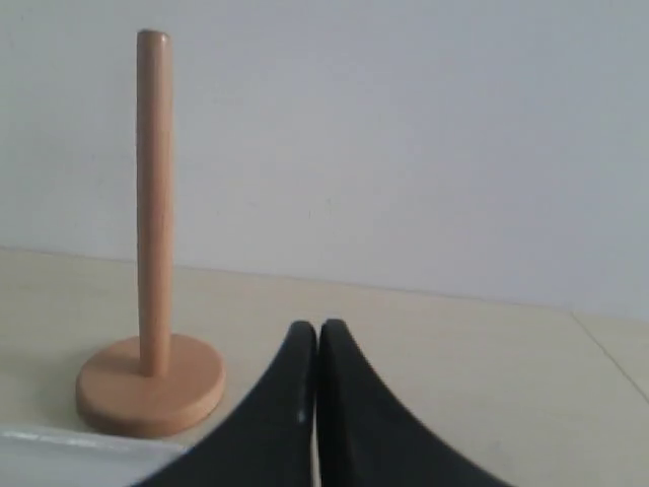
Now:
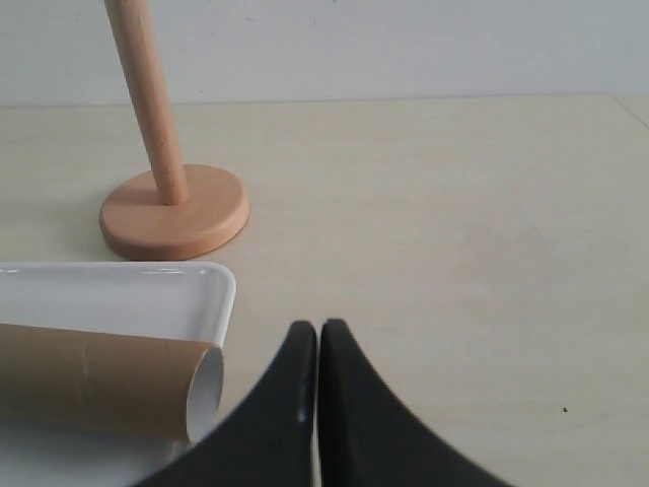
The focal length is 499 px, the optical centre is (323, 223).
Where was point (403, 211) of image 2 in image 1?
hidden
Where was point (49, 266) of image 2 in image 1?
[18, 430]
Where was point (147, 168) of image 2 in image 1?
[134, 334]
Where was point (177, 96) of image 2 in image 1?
[174, 261]
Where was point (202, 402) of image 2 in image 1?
out of view
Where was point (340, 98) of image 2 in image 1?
[323, 280]
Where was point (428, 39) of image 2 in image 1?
[406, 241]
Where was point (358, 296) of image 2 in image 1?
out of view
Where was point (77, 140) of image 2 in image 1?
[70, 293]
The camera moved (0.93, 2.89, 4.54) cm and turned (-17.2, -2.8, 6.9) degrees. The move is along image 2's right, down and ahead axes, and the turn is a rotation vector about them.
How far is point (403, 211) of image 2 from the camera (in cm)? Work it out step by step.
In image 1: hidden, so can't triangulate
Estimated depth ≈ 44.7 cm
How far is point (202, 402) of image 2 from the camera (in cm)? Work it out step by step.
In image 1: out of view, so can't triangulate
Estimated depth ≈ 26.8 cm
